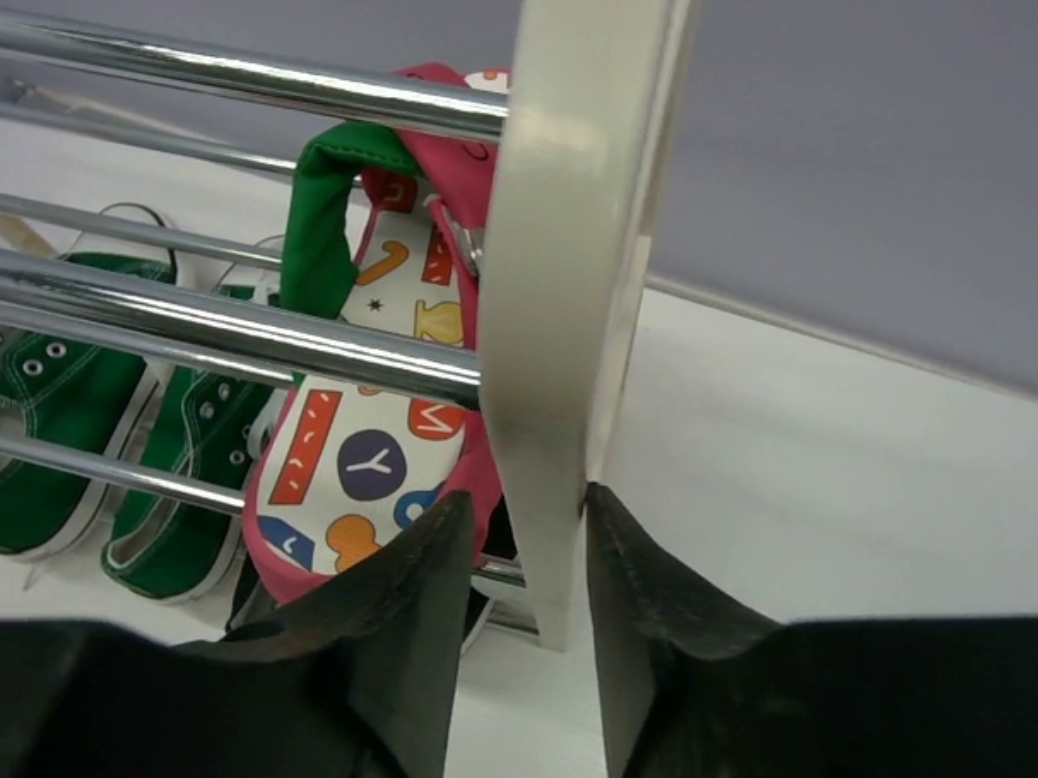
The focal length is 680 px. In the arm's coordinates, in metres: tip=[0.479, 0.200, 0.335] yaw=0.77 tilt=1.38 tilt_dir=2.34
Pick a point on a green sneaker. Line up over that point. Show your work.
Green sneaker: at (168, 551)
Spot straight below the gripper: (526, 502)
Gap right in the image ≈ -0.206 m
Gap up in the image ≈ 0.058 m (as if seen from straight overhead; perspective puts the point's pixel below the landing spot)
Image right, in the arm's axes = (cos(yaw), sin(yaw)) = (cos(0.77), sin(0.77)) = (0.718, 0.696)
Image up, in the arm's axes = (-sin(yaw), cos(yaw)) = (-0.696, 0.718)
Move = gap right × image right + gap up × image up = -0.206 × (0.718, 0.696) + 0.058 × (-0.696, 0.718) = (-0.188, -0.102) m
Target = tip + move = (0.479, 0.200) + (-0.188, -0.102) = (0.291, 0.098) m
Length of the move = √((-0.188)² + (-0.102)²) = 0.214 m
Lined up to begin with (within 0.02 m)? 0.214 ≥ 0.02, so no
